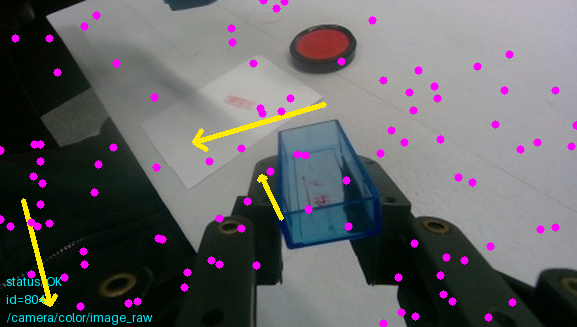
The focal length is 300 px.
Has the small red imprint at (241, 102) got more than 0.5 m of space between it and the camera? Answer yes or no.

No.

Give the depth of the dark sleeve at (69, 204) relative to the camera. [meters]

0.224

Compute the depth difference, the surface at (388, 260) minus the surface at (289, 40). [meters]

-0.263

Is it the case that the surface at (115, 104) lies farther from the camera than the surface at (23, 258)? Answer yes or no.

Yes.

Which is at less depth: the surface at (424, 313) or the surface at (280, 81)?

surface at (424, 313)

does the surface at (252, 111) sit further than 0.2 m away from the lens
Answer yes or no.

Yes.

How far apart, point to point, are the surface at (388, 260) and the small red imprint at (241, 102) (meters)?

0.238

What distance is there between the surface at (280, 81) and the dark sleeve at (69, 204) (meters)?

0.211

